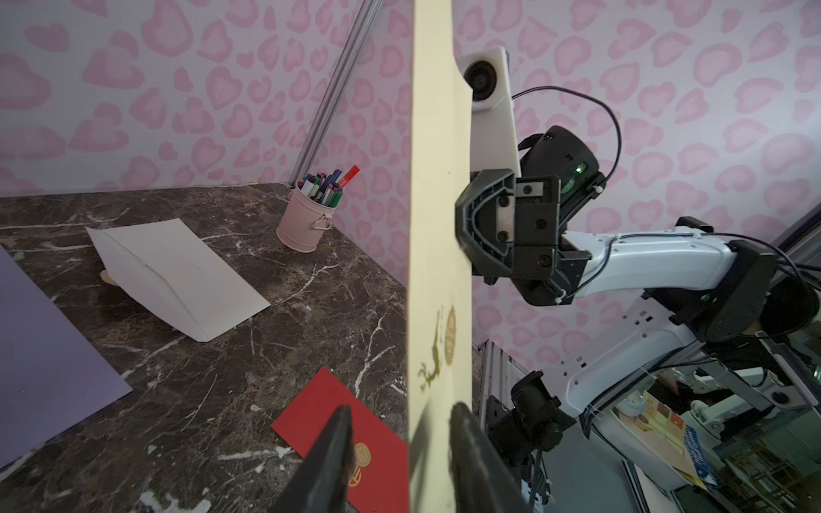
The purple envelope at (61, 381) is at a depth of 264 mm.
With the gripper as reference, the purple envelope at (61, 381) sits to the left.
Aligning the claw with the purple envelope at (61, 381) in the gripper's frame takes 313 mm to the left and 128 mm down.
